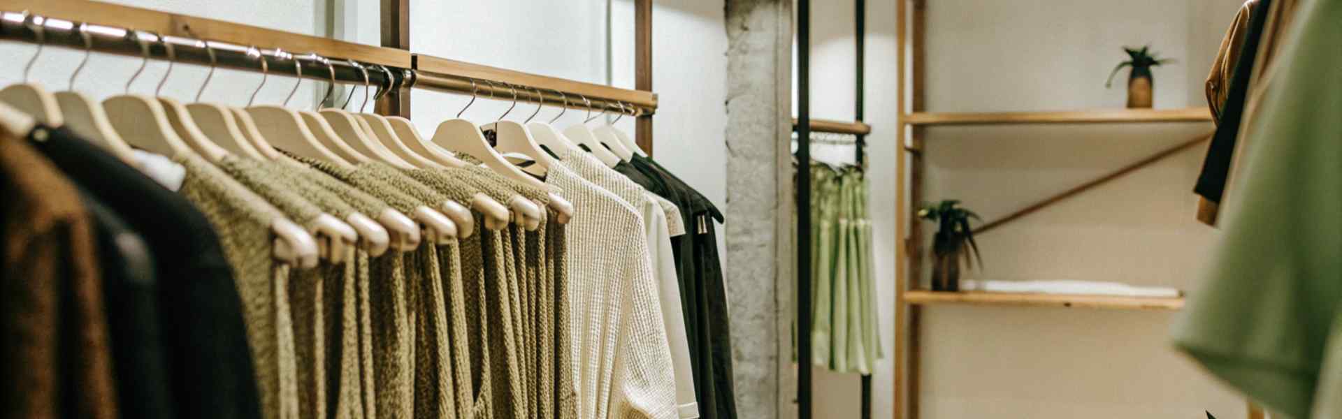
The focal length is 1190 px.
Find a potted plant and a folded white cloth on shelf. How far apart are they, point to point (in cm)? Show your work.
Potted plant: at (950, 244), depth ≈ 332.6 cm
Folded white cloth on shelf: at (1073, 288), depth ≈ 327.8 cm
Difference across the image ≈ 34.7 cm
Depth difference = 332.6 − 327.8 = 4.8 cm
Distance = √(difference across the image² + depth difference²) = √(34.7² + 4.8²) = 35.0 cm
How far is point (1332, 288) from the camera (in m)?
1.13
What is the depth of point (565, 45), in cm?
254.6
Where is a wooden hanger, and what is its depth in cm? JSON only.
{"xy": [169, 144], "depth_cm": 149.4}
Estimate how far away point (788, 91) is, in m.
2.73
